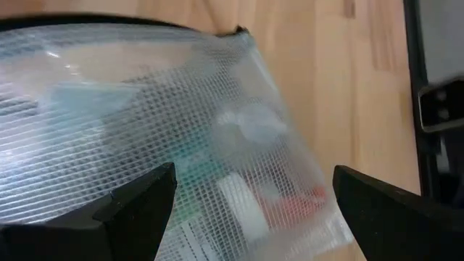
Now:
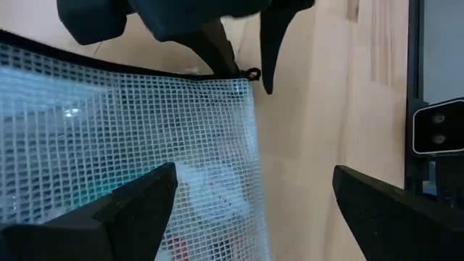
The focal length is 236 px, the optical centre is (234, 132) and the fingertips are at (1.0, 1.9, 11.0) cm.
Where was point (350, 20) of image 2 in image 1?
[348, 18]
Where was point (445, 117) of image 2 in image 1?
[446, 94]
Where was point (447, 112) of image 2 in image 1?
[448, 90]
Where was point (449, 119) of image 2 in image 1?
[450, 96]
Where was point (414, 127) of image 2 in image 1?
[420, 106]
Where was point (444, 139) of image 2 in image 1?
[448, 115]
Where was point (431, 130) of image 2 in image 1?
[436, 107]
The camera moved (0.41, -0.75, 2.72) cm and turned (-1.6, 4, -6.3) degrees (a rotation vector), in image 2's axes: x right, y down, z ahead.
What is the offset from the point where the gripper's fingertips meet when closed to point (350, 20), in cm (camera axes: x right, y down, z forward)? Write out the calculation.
Match in image 1: (348, 18)
Lens distortion: small
With the camera's turn undone = (348, 18) rotated by (1.6, -4, 6.3) degrees = (341, 26)
Parallax in x = 341 - 350 = -9 px, too small to triangulate
Depth by eye: about 23.6 cm
Right of the camera: about 11.8 cm
Down from the camera: about -11.4 cm
From the fingertips = (right, down, depth) - fingertips = (11.8, -11.4, 23.6) - (1.0, 1.9, 11.0) = (10.8, -13.3, 12.6) cm
Is that point where the fingertips would close? no
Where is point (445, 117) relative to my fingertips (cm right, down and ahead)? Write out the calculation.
Match in image 1: (446, 94)
Lens distortion: small
With the camera's turn undone = (446, 94) rotated by (1.6, -4, 6.3) degrees = (422, 111)
Parallax in x = 422 - 445 = -23 px
Pixels from centre = 422 - 234 = 188 px
Depth = (focal length * move right - pixels from centre * move ahead) / parallax = (236 * 0.41 - 188 * 2.72) / (-23) = (96.76 - 511.36) / (-23) = -414.6 / (-23) = 18.0 cm
Right of the camera: about 16.4 cm
Down from the camera: about -1.2 cm
From the fingertips = (right, down, depth) - fingertips = (16.4, -1.2, 18.0) - (1.0, 1.9, 11.0) = (15.4, -3.1, 7.0) cm
Is that point where the fingertips would close? no
